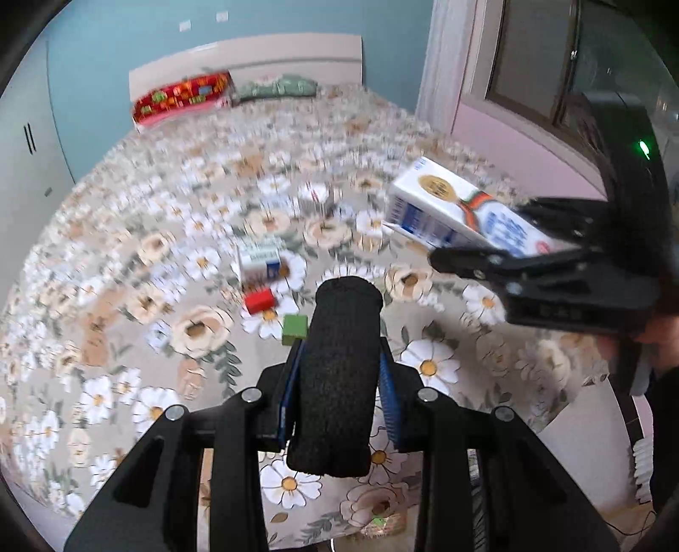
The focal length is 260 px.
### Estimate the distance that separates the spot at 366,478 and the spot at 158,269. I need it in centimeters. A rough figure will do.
Approx. 44 centimeters.

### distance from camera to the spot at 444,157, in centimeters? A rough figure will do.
Approx. 74 centimeters.

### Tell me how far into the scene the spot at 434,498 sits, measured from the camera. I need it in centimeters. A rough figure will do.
Approx. 4 centimeters.

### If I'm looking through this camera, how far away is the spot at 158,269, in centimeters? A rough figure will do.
Approx. 37 centimeters.

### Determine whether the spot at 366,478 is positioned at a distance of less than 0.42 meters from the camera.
Yes.

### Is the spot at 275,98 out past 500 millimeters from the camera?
Yes.

